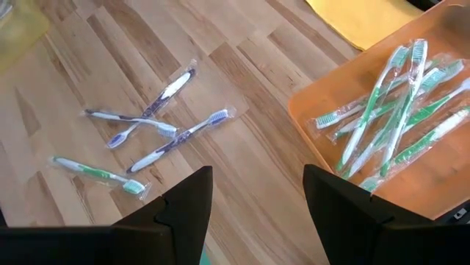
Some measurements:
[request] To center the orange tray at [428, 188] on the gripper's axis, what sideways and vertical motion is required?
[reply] right 224 mm, then down 113 mm
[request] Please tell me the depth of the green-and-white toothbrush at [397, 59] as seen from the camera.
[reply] 306 mm
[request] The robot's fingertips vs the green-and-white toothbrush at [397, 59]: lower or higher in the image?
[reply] lower
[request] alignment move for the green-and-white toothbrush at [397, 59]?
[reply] right 194 mm, then up 36 mm
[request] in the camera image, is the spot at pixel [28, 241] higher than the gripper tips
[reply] no
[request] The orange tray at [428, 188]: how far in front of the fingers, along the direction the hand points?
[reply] 154 mm
